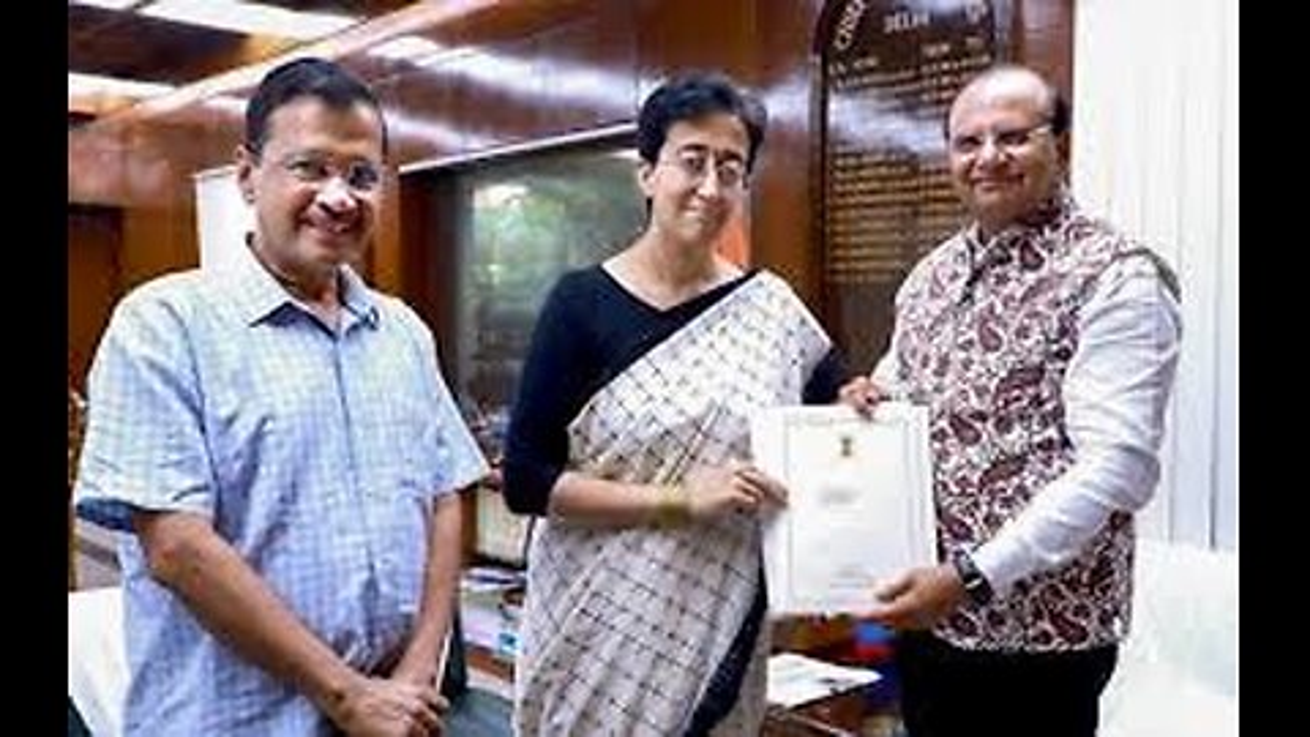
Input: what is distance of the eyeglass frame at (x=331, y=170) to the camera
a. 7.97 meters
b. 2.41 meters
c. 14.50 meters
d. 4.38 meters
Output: b
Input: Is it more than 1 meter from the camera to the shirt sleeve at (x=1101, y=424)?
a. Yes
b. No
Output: a
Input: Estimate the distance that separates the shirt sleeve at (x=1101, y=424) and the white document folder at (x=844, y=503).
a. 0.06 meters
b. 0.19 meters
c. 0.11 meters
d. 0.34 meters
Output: d
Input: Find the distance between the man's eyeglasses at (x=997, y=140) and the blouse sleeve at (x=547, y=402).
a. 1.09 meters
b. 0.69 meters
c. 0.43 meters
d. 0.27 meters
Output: b
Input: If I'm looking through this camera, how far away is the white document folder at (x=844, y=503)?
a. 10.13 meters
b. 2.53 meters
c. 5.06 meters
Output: b
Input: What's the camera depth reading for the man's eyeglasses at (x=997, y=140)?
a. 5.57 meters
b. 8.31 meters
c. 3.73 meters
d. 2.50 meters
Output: d
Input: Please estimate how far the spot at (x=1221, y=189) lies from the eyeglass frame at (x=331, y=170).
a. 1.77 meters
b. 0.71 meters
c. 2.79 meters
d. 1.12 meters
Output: a
